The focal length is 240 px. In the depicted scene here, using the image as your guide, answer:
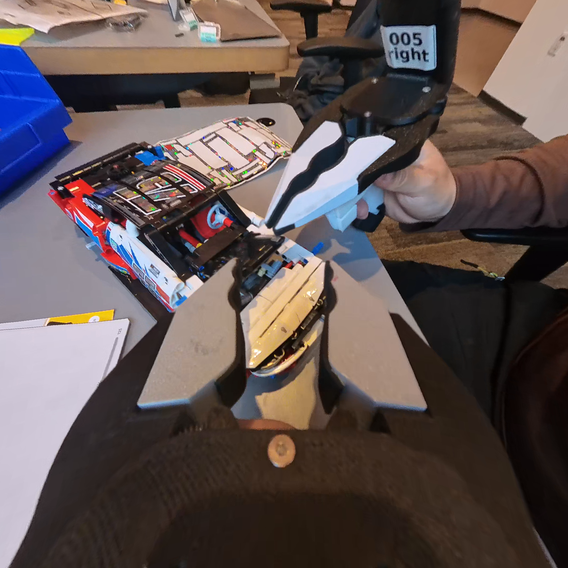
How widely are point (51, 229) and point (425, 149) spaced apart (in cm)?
38.2

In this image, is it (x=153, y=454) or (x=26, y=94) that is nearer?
(x=153, y=454)

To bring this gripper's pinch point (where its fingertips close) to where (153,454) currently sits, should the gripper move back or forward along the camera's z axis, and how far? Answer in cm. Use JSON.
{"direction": "back", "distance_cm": 10.3}

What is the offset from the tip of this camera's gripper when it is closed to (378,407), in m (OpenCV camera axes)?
(0.025, 0.047, -0.090)

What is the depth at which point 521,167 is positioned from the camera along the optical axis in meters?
0.25

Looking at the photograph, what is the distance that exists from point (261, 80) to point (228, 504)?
64.2cm

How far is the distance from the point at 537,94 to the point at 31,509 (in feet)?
10.37

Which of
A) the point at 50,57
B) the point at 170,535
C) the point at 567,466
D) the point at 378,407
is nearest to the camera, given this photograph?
the point at 170,535

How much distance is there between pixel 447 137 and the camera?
72.69 inches

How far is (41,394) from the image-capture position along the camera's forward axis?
17.0cm

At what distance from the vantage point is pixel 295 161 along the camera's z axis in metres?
0.18

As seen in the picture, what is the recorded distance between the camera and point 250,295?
18.4 centimetres

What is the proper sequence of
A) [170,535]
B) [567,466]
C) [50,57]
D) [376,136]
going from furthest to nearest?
1. [50,57]
2. [567,466]
3. [376,136]
4. [170,535]

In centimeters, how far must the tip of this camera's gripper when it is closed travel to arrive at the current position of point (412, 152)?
11.4

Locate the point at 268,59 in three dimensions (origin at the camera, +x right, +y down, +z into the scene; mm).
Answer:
(-27, -386, 409)

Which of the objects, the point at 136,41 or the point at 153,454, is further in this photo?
the point at 136,41

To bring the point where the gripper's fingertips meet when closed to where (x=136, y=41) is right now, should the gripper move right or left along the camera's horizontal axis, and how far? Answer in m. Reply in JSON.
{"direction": "left", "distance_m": 0.234}

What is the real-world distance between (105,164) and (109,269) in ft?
0.38

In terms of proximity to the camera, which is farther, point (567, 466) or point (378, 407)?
point (567, 466)

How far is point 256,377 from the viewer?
184mm

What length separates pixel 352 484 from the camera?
0.148 ft

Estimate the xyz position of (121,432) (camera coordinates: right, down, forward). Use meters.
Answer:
(-0.039, 0.035, 0.056)

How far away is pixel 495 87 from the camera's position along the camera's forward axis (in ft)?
7.04

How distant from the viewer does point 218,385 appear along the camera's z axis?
0.07 m

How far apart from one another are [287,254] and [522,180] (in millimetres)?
268

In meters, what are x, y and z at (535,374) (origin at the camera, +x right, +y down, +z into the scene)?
(0.261, 0.093, 0.247)

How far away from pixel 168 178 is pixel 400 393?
225 mm
